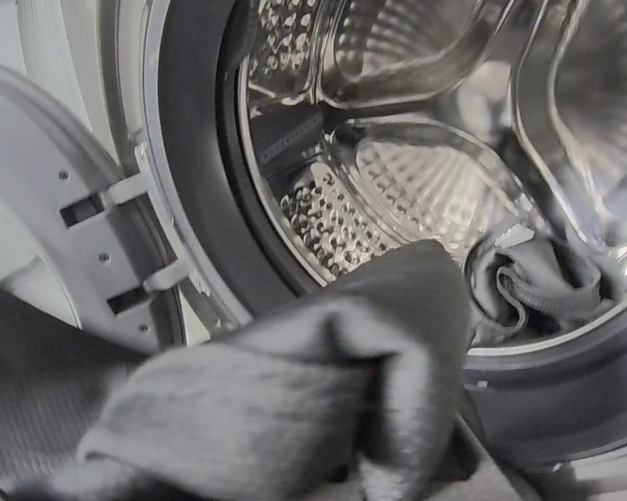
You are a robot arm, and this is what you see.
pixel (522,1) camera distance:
0.228 metres.
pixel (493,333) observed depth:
0.212 metres.
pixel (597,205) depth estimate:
0.294 metres.
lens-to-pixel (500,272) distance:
0.196 metres.
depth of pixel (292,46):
0.390 metres.
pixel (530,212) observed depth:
0.351 metres.
